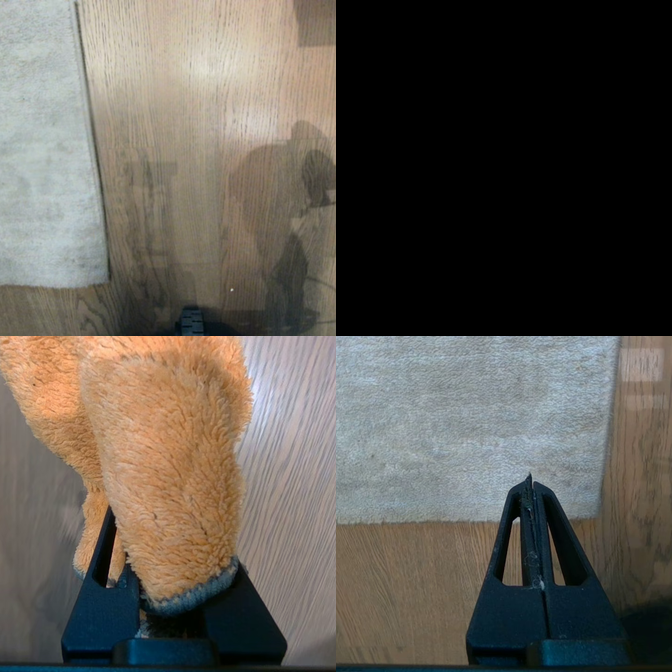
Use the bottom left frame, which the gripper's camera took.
**Can you tell me which is farther away, the point at 282,615 or the point at 38,500?**
the point at 282,615

**Distance from the point at 278,606 to the point at 304,391? Use millimetres.**
273 mm

**Depth of the point at 278,606 from the viewer? Use millimetres.**
422 mm

**What depth does the camera see the point at 262,476 at? Use millimetres.**
354 mm

**Along the viewing direction, how far away is the point at 277,508? Use millimetres.**
372 mm

**Quick one: depth of the point at 304,391? Use millimetres.**
322 mm

